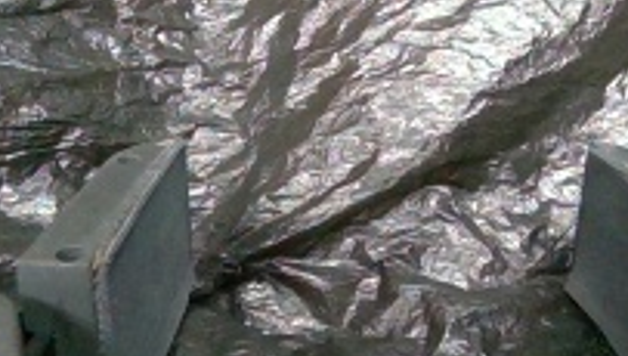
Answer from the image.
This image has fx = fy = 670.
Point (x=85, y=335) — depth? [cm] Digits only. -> 6.7
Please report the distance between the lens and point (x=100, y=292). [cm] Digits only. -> 6.6
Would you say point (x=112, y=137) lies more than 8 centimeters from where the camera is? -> yes
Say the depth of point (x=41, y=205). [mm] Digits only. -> 121
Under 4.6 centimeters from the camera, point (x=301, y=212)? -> no
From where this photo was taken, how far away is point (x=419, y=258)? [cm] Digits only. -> 11.8
